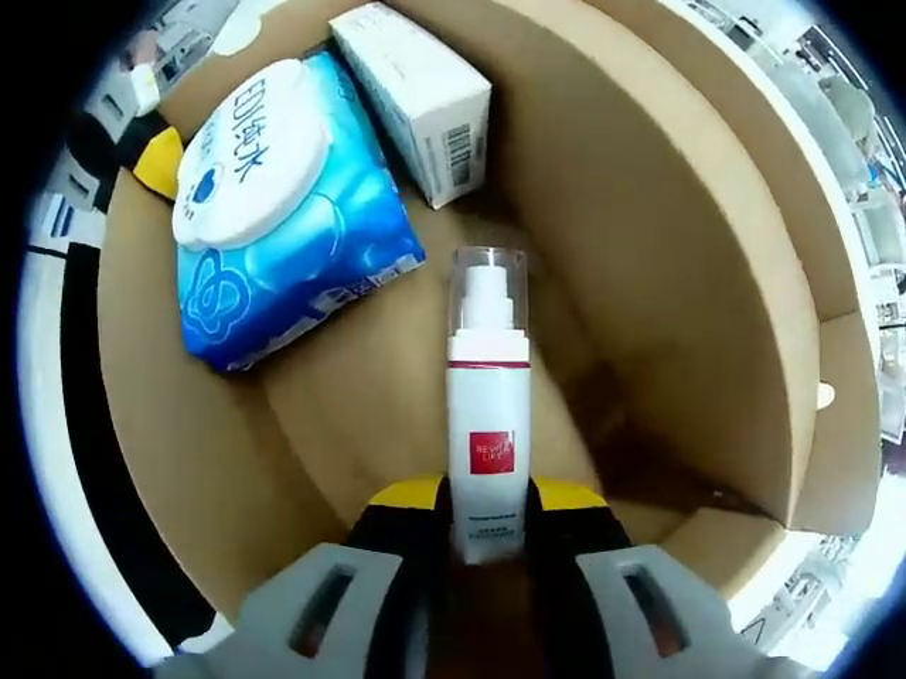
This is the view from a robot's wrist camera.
What would you say the width of the white spray bottle at (x=489, y=425) is (centimetres)? No need to be exact. Just the number.
3
For this image, determine the depth of the white spray bottle at (x=489, y=425). I need it in centimetres. No need to be exact. Just the number.
10
